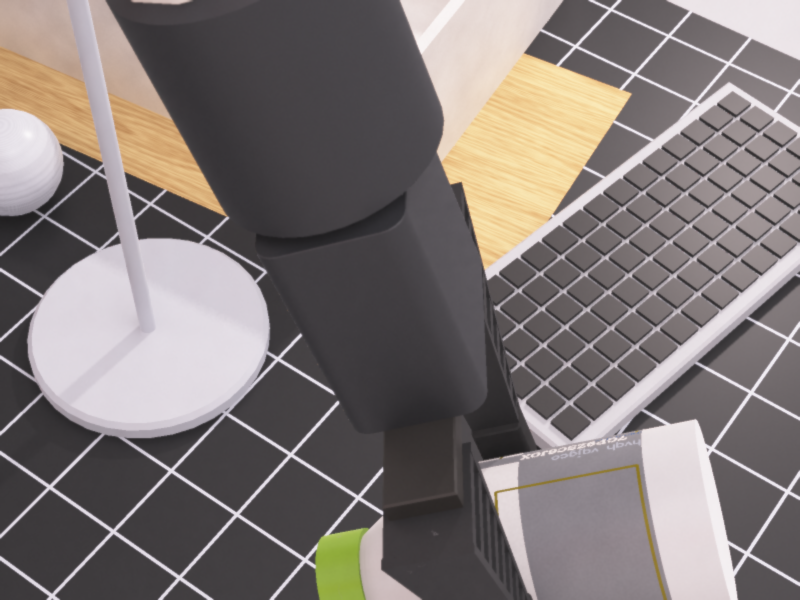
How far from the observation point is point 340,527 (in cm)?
82.6

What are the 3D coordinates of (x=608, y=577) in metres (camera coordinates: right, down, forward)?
(0.056, 0.074, 0.404)

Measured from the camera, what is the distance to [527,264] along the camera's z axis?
3.026ft

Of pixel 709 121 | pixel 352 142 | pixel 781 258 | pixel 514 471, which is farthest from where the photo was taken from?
pixel 709 121

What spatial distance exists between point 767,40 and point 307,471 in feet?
4.533

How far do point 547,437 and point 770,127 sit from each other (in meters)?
0.287

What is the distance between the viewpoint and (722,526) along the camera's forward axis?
1.442 ft

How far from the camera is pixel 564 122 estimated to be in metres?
1.016

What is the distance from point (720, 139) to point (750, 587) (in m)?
0.314

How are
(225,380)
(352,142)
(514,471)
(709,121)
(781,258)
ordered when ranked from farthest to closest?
(709,121), (781,258), (225,380), (514,471), (352,142)

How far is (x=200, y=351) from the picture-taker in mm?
882

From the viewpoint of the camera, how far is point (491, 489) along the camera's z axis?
16.55 inches

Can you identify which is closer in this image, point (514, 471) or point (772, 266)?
point (514, 471)

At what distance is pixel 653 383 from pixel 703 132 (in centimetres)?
20.4

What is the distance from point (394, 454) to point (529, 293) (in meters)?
0.562

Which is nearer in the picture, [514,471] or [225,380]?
[514,471]

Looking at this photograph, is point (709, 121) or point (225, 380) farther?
point (709, 121)

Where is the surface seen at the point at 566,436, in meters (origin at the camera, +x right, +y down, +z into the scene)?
(0.093, 0.076, 0.845)

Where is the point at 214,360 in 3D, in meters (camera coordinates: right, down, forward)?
(-0.108, 0.035, 0.878)

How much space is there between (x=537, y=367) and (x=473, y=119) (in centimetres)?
21.9

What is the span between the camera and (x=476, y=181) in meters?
0.983

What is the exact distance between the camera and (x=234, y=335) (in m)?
0.889

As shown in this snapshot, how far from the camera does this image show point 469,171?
988 mm
